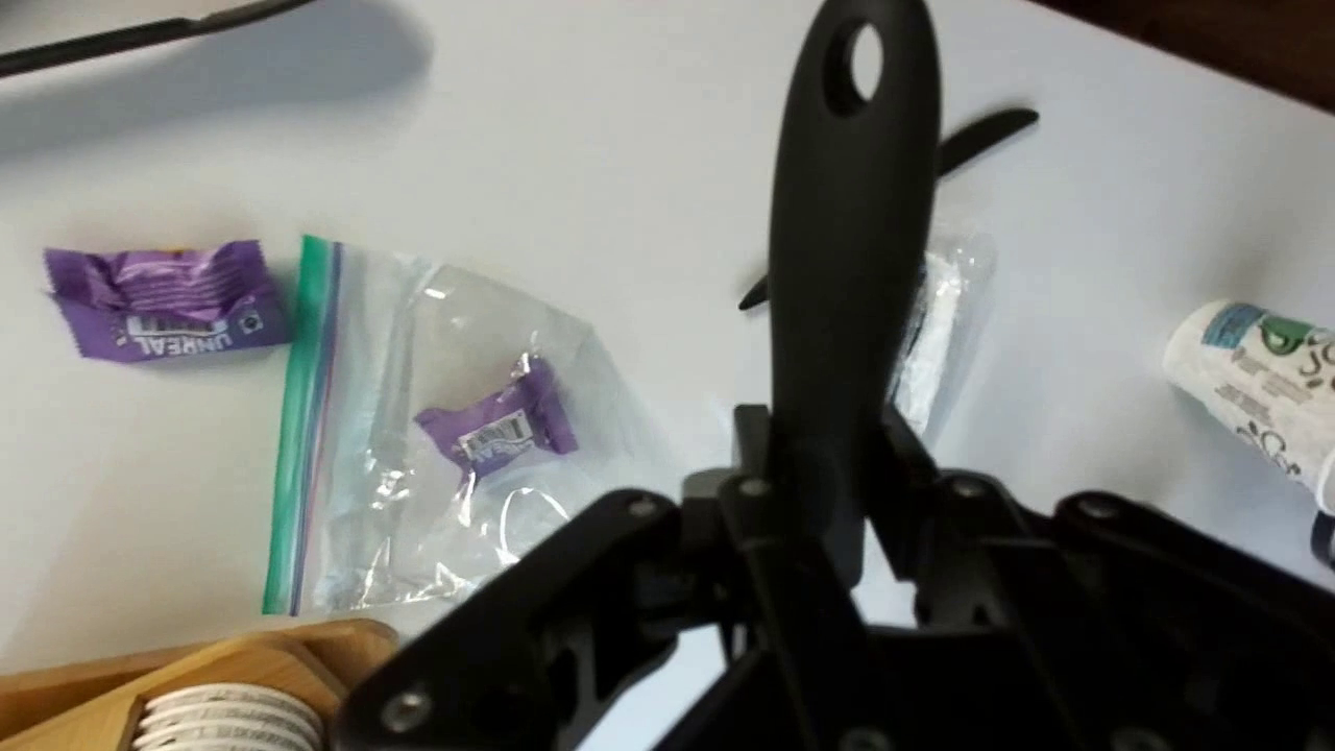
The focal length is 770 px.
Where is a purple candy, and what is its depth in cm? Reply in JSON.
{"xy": [171, 303], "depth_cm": 27.9}
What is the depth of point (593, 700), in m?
0.11
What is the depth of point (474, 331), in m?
0.33
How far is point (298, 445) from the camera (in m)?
0.33
